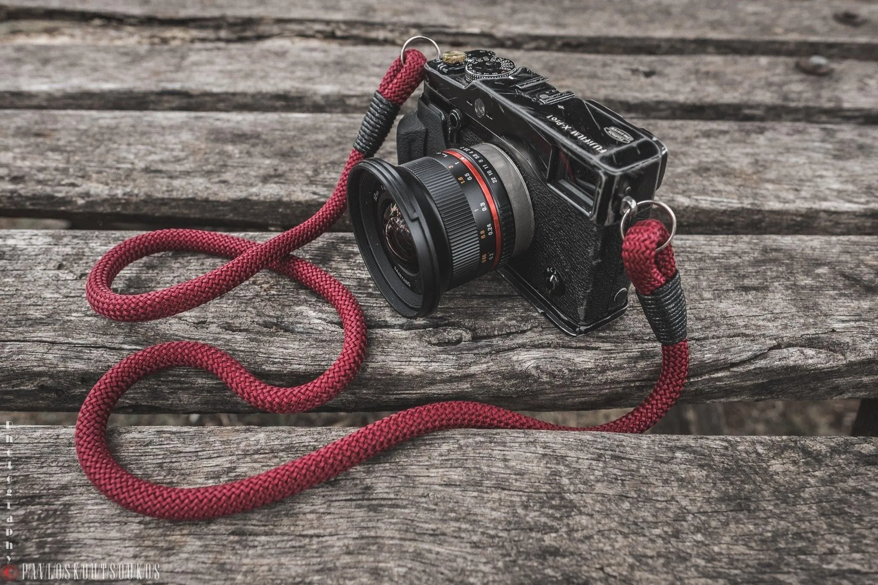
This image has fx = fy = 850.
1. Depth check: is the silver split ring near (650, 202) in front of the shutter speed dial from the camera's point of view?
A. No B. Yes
B
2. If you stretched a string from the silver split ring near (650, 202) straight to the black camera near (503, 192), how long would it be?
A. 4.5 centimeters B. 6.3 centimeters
B
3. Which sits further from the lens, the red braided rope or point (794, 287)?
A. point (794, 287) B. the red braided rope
A
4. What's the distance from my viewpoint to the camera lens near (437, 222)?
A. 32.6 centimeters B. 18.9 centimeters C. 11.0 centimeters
A
